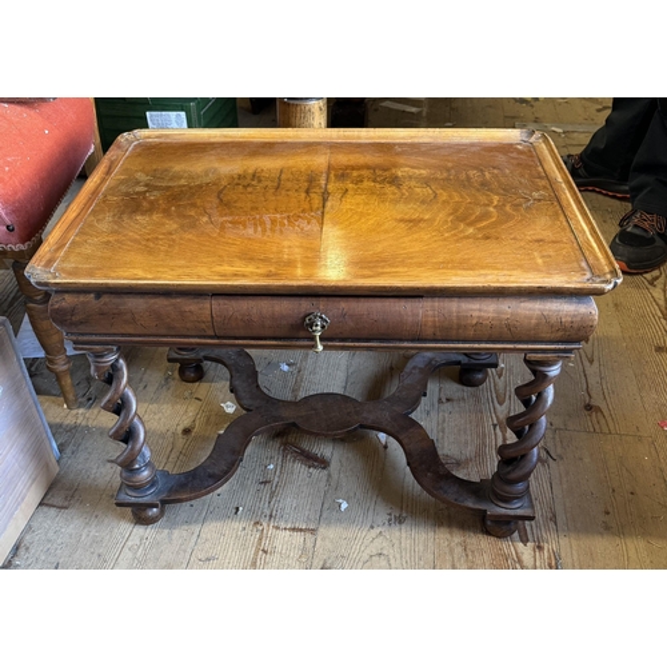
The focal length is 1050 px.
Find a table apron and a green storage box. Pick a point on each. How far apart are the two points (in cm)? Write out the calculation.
Table apron: pixel (342, 320), depth ≈ 160.3 cm
Green storage box: pixel (162, 114), depth ≈ 278.0 cm
Gap across the image ≈ 73.0 cm
Depth gap = 278.0 − 160.3 = 117.7 cm
Total distance = √(gap across the image² + depth gap²) = √(73.0² + 117.7²) = 138.5 cm
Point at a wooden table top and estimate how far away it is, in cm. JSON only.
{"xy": [328, 216], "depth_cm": 170.8}
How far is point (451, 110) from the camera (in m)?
3.468
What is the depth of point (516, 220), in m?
1.697
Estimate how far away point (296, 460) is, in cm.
204.4
